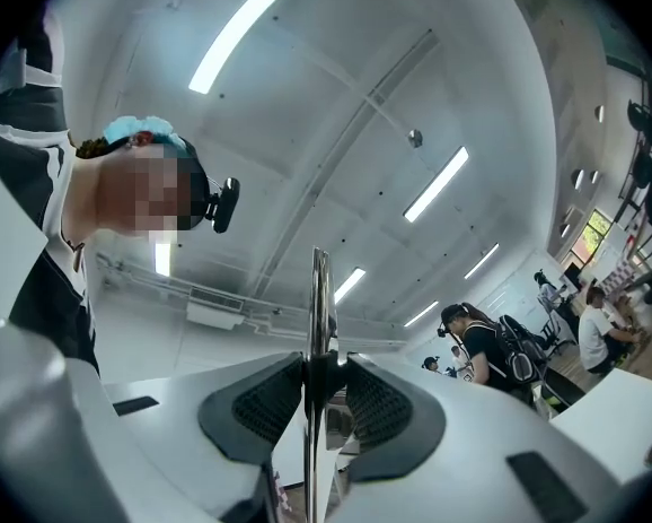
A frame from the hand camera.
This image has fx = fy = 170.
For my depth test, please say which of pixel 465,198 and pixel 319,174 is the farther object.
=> Pixel 465,198.
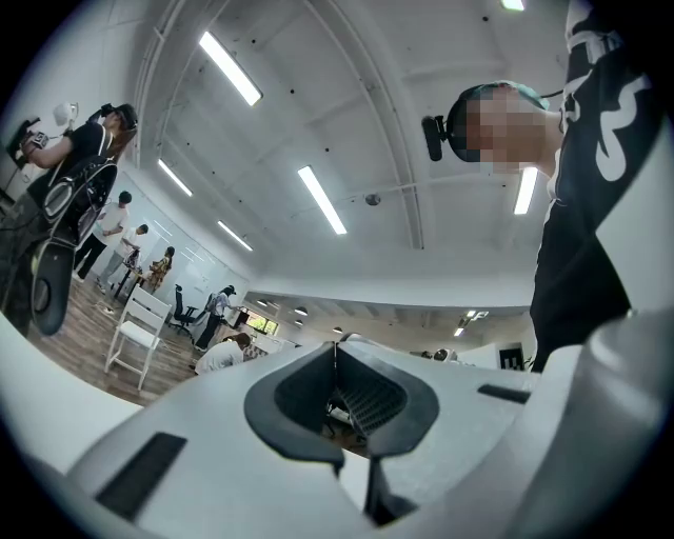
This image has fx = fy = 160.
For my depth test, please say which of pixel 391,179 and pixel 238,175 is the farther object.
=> Pixel 238,175.
